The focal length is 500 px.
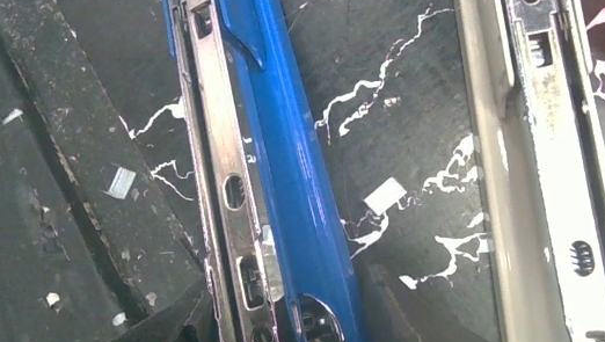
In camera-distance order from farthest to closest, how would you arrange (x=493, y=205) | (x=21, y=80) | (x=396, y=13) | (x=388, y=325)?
(x=21, y=80) → (x=396, y=13) → (x=493, y=205) → (x=388, y=325)

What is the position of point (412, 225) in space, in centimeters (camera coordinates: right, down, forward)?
(3.5, 1.7, 15.9)

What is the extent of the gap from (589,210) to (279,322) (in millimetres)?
81

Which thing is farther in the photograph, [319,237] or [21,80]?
[21,80]

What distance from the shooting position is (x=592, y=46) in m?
0.154

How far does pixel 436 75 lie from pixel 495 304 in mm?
74

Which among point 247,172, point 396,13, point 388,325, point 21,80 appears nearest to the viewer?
point 388,325

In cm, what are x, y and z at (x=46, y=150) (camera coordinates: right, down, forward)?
(-10.3, -0.8, 20.3)

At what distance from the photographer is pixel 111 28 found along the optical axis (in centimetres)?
19.8

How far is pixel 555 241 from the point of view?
0.407ft

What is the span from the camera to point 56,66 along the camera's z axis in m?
0.207

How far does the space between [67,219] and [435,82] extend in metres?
0.147

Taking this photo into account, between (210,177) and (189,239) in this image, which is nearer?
(210,177)

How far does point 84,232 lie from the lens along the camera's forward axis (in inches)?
7.63

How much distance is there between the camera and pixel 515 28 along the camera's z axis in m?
0.136

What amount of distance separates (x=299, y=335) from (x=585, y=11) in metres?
0.131

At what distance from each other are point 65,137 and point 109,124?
0.020m

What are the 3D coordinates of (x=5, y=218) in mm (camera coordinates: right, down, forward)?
(-120, 19, 202)

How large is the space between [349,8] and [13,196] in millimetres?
151

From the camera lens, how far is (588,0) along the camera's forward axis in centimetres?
15.6

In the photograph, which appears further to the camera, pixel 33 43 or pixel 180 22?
pixel 33 43

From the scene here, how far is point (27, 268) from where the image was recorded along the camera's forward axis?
195mm

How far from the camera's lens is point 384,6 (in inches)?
6.77
